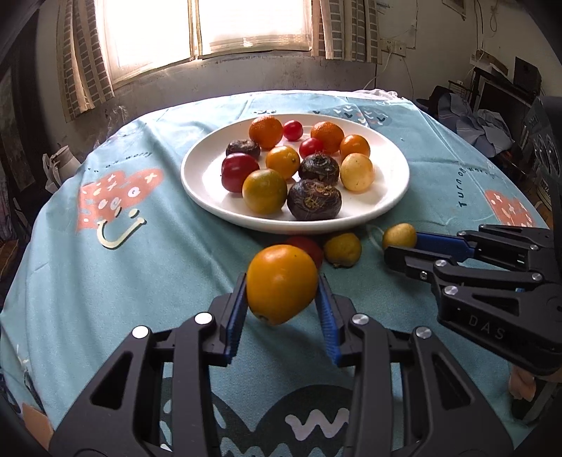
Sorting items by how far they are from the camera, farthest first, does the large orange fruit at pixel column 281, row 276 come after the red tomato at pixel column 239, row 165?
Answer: Yes.
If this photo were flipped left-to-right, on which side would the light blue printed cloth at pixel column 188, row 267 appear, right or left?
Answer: Right.
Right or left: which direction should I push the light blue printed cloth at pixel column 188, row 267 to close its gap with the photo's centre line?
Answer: Right.
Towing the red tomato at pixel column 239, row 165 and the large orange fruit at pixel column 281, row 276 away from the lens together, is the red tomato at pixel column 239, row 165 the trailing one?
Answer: No.
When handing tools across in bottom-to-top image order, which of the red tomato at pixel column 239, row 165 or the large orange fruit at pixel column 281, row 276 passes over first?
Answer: The large orange fruit.
